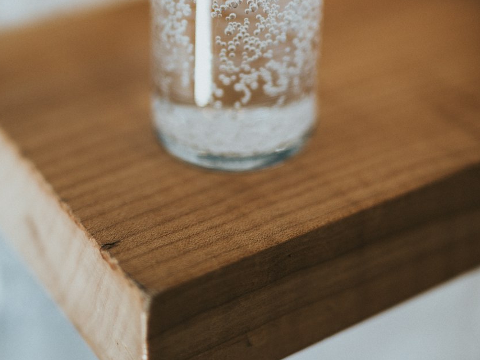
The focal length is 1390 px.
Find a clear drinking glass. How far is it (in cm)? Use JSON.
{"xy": [235, 26], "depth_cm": 43.3}
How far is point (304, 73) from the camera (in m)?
0.454
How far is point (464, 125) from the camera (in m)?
0.477
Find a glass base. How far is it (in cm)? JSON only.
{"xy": [234, 133], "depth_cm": 44.8}
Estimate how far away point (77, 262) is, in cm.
42.6
